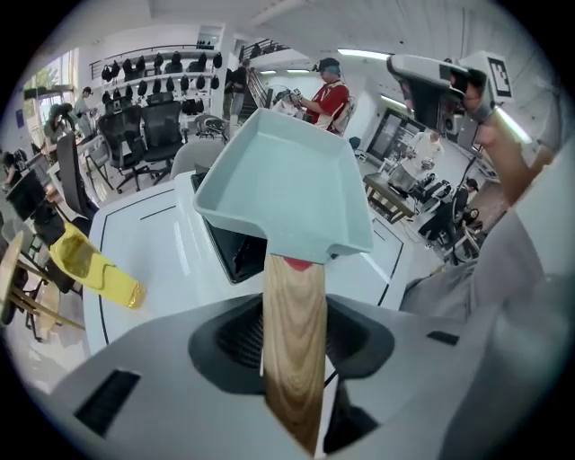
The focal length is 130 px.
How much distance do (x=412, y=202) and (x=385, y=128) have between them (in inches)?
232.94

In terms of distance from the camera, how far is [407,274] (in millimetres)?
300

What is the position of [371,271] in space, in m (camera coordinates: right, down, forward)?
(0.193, 0.103, 0.287)

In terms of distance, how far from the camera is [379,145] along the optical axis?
16.001 ft

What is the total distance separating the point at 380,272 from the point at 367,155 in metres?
6.886

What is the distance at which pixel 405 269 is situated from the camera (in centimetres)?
31.0

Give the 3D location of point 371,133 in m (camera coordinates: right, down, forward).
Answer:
(3.524, -4.149, 4.637)

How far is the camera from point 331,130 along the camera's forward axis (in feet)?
4.520

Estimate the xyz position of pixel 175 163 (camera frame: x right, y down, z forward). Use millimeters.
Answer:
(-526, -302, 475)

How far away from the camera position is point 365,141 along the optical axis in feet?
15.748

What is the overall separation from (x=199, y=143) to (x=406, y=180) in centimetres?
188.3

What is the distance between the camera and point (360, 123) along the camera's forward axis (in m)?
3.849

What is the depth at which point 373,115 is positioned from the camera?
12.532 feet

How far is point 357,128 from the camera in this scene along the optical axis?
3974 millimetres

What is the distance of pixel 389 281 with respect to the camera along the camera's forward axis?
0.910 ft

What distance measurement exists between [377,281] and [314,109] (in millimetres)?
1713

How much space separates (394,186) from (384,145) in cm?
554.5
